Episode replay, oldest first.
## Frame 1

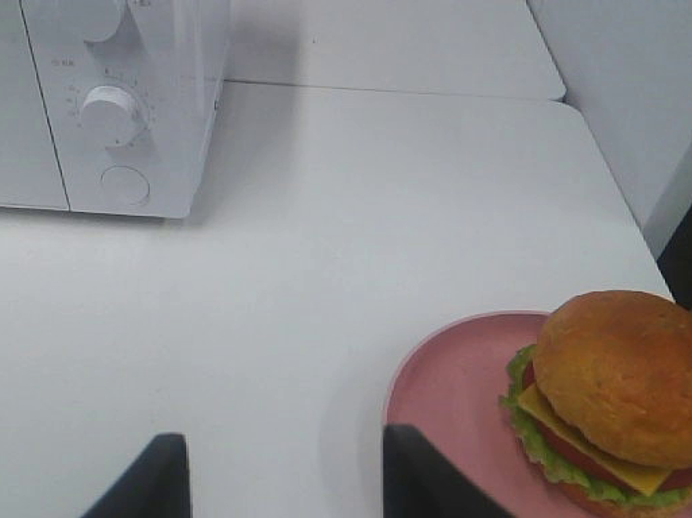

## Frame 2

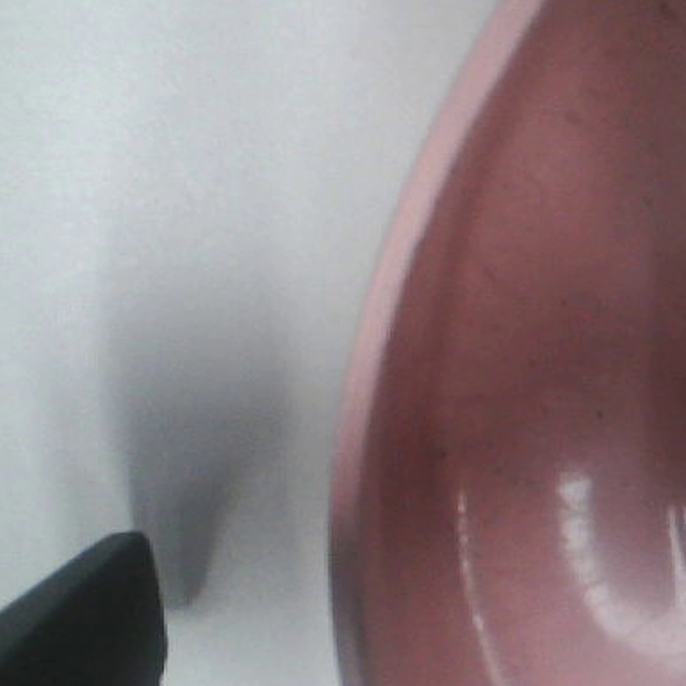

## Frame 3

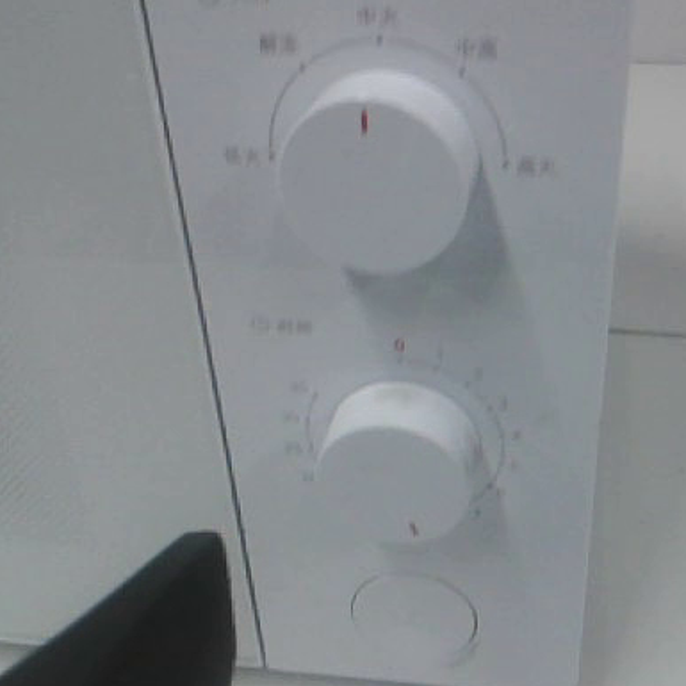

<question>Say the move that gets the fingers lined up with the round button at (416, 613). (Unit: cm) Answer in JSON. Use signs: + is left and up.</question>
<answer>{"left_cm": 1.3, "up_cm": -8.3}</answer>
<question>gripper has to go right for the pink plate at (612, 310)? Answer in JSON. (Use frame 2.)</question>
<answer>{"value": true}</answer>
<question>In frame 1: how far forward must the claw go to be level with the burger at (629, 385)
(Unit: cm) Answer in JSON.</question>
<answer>{"value_cm": 18.7}</answer>
